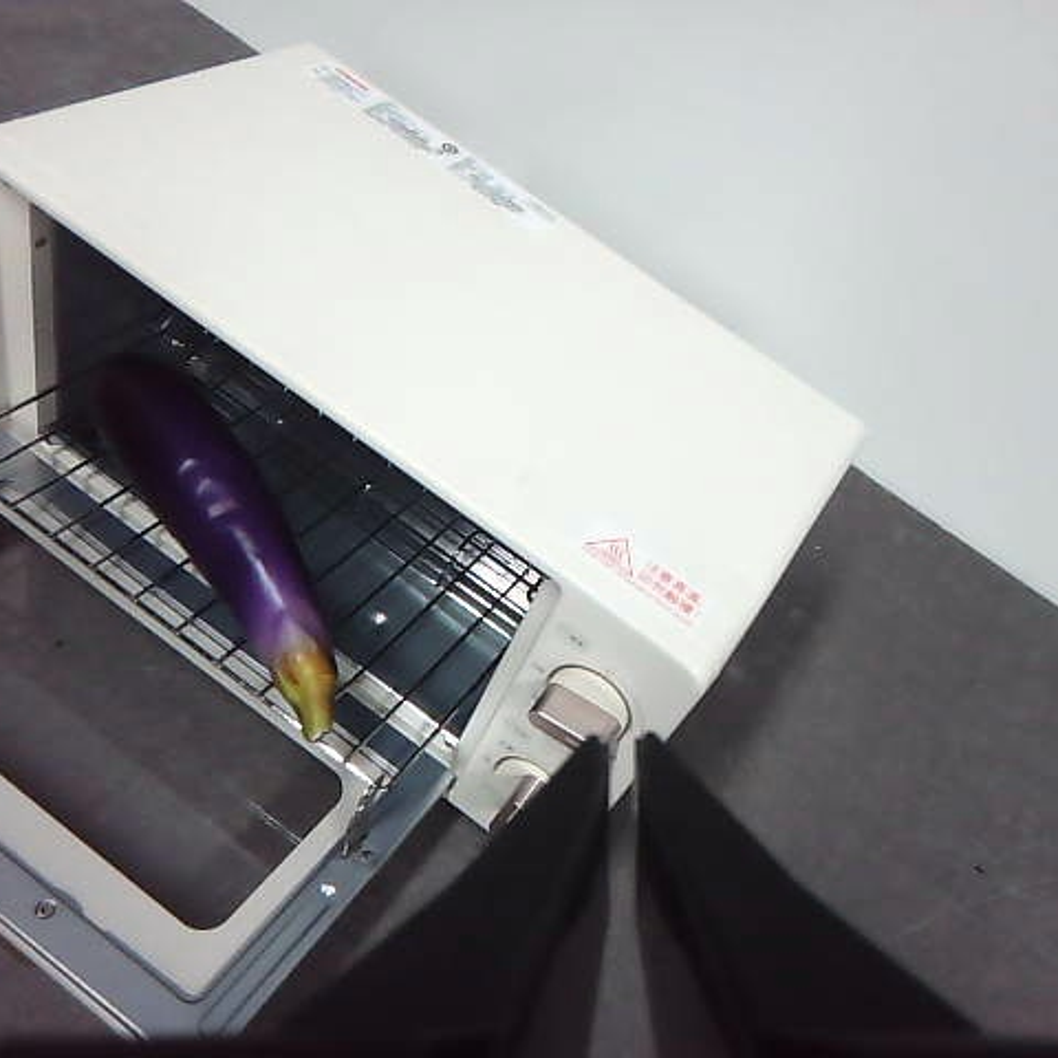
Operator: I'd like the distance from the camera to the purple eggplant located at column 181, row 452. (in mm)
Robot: About 432 mm from the camera.
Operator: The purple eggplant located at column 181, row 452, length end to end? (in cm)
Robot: My estimate is 17.5 cm.
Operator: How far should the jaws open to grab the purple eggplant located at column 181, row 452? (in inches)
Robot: Around 1.6 in across.
